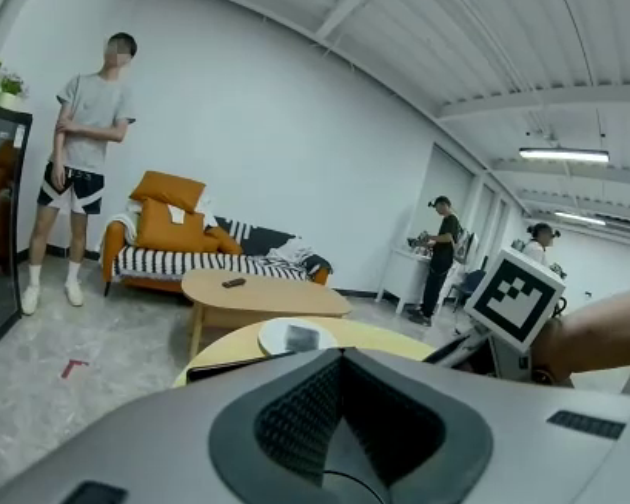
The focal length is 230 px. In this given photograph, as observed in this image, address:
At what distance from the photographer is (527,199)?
400.7 cm

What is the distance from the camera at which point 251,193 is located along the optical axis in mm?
2223

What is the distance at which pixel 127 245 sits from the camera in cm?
139.9

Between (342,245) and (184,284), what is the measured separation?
6.562ft

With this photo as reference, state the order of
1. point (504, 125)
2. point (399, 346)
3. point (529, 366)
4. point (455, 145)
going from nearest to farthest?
point (529, 366), point (399, 346), point (504, 125), point (455, 145)

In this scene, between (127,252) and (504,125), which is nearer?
(127,252)

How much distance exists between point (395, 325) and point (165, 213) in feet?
8.213

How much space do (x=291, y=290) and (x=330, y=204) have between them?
1415mm

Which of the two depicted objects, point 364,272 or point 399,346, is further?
point 364,272

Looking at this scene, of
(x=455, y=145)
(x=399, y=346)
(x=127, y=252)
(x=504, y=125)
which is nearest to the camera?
(x=399, y=346)

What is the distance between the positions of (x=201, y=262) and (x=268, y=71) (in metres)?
1.901

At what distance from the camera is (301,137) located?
7.405ft

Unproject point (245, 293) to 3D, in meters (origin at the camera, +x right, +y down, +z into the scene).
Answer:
(-0.366, 0.221, 1.217)

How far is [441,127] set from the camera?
2.779m

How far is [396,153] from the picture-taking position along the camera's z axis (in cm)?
278.0

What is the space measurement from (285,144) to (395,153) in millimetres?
1468

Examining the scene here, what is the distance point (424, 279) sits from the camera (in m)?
2.923

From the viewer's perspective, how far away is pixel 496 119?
2.282 meters

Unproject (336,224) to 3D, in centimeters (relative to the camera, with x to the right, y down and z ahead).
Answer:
(25.0, -32.4, 269.6)

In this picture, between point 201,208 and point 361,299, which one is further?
point 361,299

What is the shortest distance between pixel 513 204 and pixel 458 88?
12.891ft

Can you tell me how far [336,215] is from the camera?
2665 mm

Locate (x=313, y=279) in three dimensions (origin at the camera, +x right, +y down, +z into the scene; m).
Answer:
(-0.015, 0.240, 2.008)
